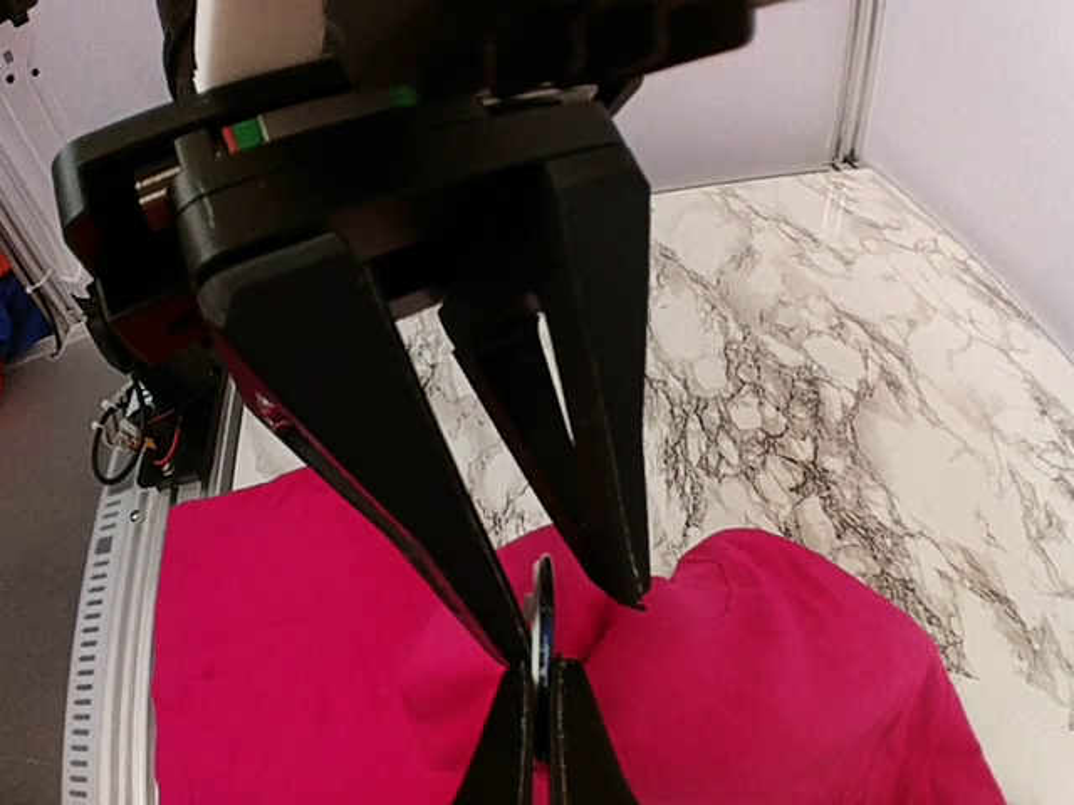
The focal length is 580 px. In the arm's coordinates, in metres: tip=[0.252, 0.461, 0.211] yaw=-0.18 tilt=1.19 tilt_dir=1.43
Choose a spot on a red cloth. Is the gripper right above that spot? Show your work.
Red cloth: pixel (319, 680)
Spot straight below the gripper: (569, 777)
Offset right in the image ~ -0.135 m
Offset up in the image ~ 0.051 m
Image right, in the arm's axes = (cos(yaw), sin(yaw)) = (cos(-0.18), sin(-0.18)) = (0.984, -0.179)
Image up, in the arm's axes = (-sin(yaw), cos(yaw)) = (0.179, 0.984)
Move = offset right * image right + offset up * image up = -0.135 * (0.984, -0.179) + 0.051 * (0.179, 0.984) = (-0.124, 0.074) m
New position = tip + move = (0.252, 0.461) + (-0.124, 0.074) = (0.128, 0.535) m
Length of the move = sqrt((-0.124)**2 + 0.074**2) = 0.144 m
Lined up (within 0.02 m)? 0.144 >= 0.02, so no
